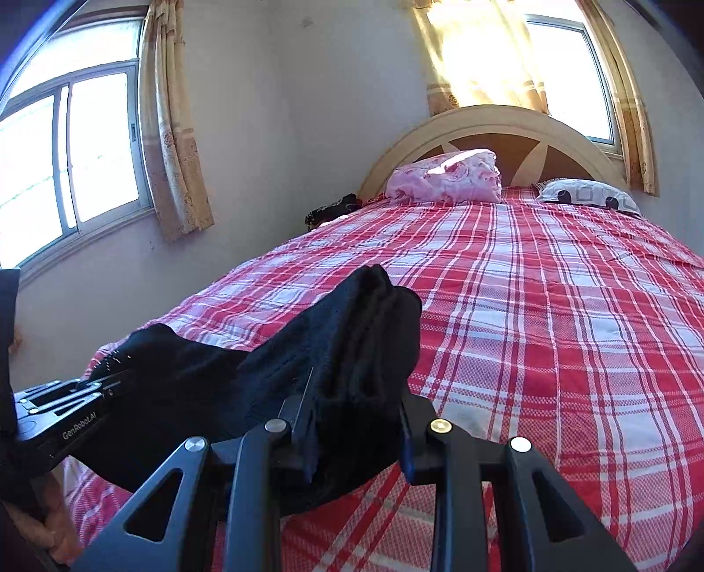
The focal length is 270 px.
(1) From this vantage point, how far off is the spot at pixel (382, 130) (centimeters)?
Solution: Close to 155.9 centimeters.
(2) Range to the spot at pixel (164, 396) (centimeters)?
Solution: Approximately 17.2 centimeters.
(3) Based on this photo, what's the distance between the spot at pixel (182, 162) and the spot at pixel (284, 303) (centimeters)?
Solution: About 116.6 centimeters.
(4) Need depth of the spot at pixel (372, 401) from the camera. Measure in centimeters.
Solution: About 9.2 centimeters from the camera.
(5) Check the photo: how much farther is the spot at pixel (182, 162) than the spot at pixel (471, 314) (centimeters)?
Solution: 70.2 centimeters farther.
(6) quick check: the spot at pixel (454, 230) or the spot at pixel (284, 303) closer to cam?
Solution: It's the spot at pixel (284, 303).
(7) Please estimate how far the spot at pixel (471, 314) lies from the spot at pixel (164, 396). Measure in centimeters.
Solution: 33.4 centimeters or so.
